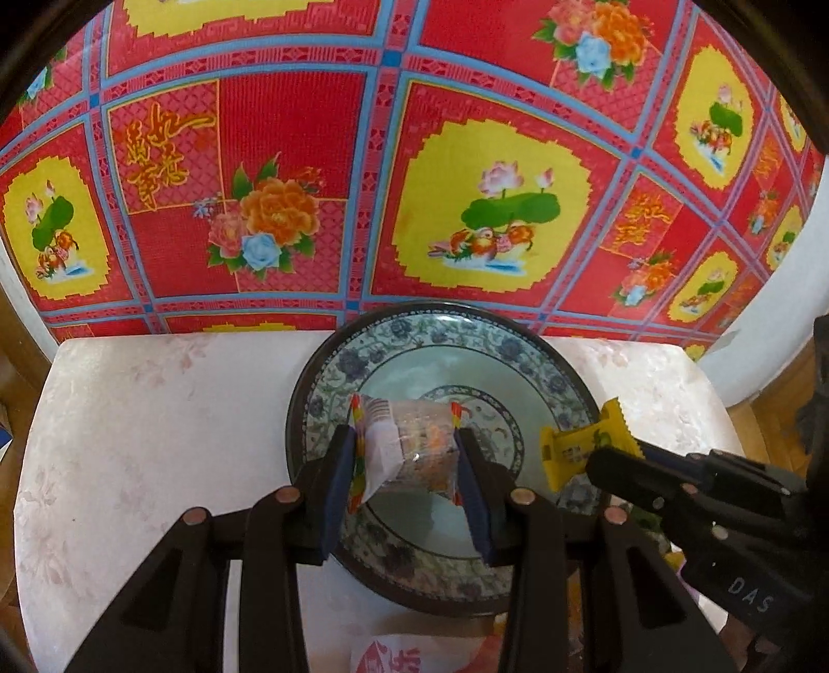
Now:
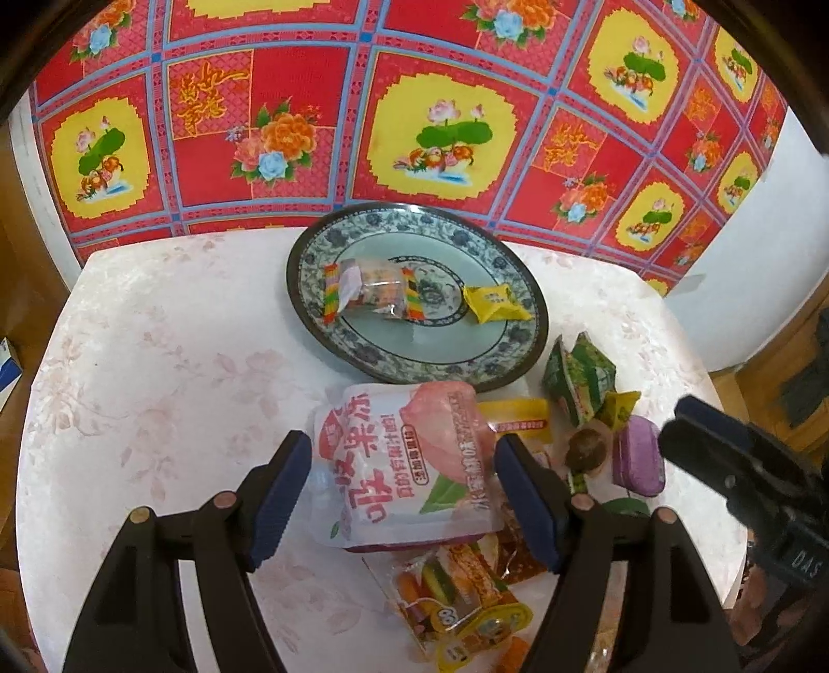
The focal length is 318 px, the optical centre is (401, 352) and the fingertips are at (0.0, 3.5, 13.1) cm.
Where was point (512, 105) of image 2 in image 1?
[589, 171]
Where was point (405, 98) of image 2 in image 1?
[449, 157]
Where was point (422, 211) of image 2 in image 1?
[464, 315]
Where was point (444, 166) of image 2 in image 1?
[495, 253]
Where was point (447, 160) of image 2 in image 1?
[500, 245]
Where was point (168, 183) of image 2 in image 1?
[132, 268]
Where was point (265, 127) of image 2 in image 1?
[245, 199]
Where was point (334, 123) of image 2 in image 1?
[345, 193]
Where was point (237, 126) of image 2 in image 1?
[207, 197]
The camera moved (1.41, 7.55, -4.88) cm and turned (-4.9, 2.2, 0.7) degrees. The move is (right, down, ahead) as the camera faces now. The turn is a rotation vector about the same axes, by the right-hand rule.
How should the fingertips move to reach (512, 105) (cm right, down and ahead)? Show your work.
Same point in image 1: (589, 171)
Lens distortion: too large to triangulate
Depth by eye ~ 17.9 cm
Right of the camera ~ 8.6 cm
Down from the camera ~ -19.1 cm
Offset = (right, down, depth) - fingertips = (8.6, -19.1, 17.9) - (0.0, 3.5, 13.1) = (8.6, -22.6, 4.8) cm
Would closing now pinch that exact spot? no
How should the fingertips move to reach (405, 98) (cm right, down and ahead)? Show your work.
Same point in image 1: (449, 157)
Lens distortion: too large to triangulate
Depth by eye ~ 17.2 cm
Right of the camera ~ 0.3 cm
Down from the camera ~ -18.1 cm
Offset = (right, down, depth) - fingertips = (0.3, -18.1, 17.2) - (0.0, 3.5, 13.1) = (0.3, -21.6, 4.1) cm
Would closing now pinch that exact spot? no
